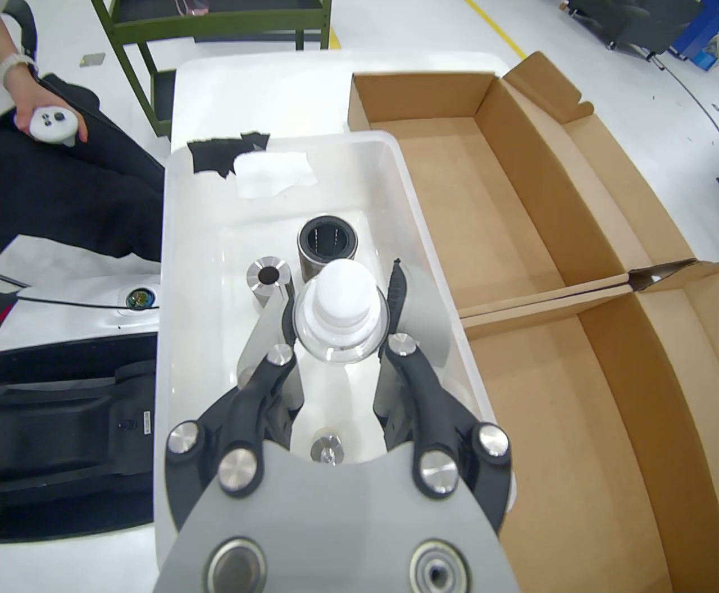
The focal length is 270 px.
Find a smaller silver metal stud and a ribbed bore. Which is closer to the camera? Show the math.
Smaller silver metal stud: at (328, 448), depth ≈ 18.7 cm
Ribbed bore: at (328, 241), depth ≈ 24.4 cm
Compare the depths: 18.7 < 24.4
Closer: smaller silver metal stud
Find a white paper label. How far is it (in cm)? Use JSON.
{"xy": [274, 170], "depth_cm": 24.3}
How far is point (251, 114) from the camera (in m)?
0.372
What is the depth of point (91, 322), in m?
0.449
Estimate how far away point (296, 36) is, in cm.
110.8
